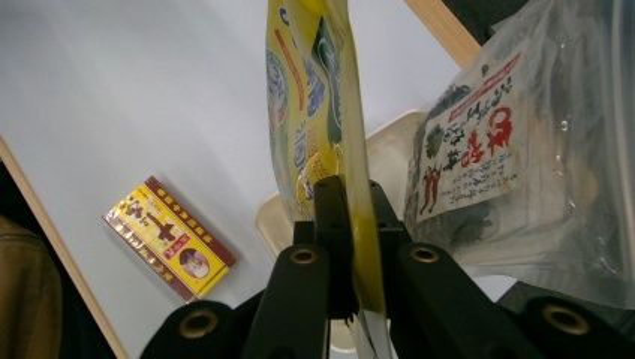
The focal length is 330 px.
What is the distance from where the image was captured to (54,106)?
0.343m

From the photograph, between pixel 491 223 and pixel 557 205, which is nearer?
pixel 557 205

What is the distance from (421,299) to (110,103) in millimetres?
397

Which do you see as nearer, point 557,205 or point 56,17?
point 557,205

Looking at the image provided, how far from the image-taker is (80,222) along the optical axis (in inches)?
12.54

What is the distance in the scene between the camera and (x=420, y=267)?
0.225 feet

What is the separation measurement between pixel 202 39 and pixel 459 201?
345mm

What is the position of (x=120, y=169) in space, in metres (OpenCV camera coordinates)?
(-0.204, -0.012, 0.337)

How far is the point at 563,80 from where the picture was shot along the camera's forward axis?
6.15 inches

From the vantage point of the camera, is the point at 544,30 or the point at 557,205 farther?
the point at 544,30

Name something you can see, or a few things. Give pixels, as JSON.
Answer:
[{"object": "pouch", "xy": [315, 112]}]

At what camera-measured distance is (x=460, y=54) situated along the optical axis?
463mm

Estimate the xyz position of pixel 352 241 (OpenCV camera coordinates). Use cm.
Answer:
(0.9, 1.5, 8.1)

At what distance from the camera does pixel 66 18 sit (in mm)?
371

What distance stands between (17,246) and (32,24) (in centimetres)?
24.4

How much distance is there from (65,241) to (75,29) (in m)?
0.242

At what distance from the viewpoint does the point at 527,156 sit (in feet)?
0.567

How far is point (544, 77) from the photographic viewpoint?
0.554ft
